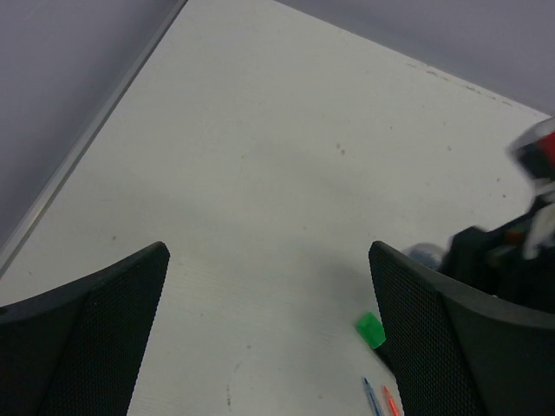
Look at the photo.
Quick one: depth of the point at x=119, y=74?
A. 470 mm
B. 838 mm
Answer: A. 470 mm
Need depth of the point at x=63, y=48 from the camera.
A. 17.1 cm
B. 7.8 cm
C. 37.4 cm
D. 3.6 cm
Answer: C. 37.4 cm
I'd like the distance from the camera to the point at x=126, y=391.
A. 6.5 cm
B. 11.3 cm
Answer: B. 11.3 cm
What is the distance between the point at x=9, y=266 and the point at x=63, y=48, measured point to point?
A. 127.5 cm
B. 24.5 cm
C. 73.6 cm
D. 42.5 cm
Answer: B. 24.5 cm
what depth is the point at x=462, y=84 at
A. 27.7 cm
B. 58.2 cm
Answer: B. 58.2 cm
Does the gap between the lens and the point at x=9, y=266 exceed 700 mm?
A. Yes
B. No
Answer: B. No
